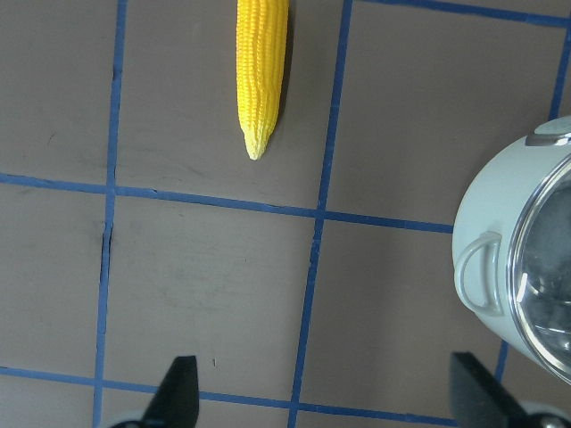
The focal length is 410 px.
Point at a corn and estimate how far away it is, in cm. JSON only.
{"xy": [260, 63], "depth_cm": 40.7}
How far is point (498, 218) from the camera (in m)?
0.37
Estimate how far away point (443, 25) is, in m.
0.44
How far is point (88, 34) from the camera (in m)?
0.44
